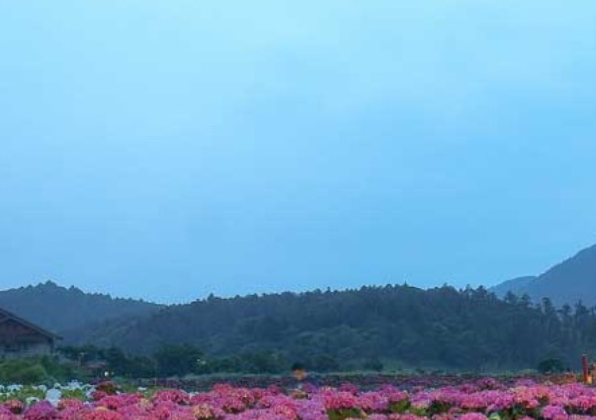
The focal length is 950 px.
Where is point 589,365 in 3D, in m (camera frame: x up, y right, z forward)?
(-6.05, 11.32, 35.98)

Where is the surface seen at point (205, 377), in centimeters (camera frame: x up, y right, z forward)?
(-627, -339, 3664)

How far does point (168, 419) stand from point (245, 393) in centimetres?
239

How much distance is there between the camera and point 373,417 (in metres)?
8.18

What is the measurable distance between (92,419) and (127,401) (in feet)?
5.32

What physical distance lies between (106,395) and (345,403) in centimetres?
299

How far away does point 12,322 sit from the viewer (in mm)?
52960

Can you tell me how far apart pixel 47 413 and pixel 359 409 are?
2794 millimetres

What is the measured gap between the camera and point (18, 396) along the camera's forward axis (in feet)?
38.8

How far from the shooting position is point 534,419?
9.58 meters

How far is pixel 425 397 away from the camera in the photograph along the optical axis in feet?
34.0

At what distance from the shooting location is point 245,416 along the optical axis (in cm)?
737

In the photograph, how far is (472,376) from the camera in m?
35.3

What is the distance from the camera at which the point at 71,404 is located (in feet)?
30.4

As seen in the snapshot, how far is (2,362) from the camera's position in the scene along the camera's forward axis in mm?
36153

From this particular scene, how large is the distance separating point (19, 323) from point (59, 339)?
4526 millimetres

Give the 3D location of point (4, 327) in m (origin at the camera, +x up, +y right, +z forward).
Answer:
(-6.20, -15.38, 53.06)

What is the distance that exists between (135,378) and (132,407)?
98.6ft
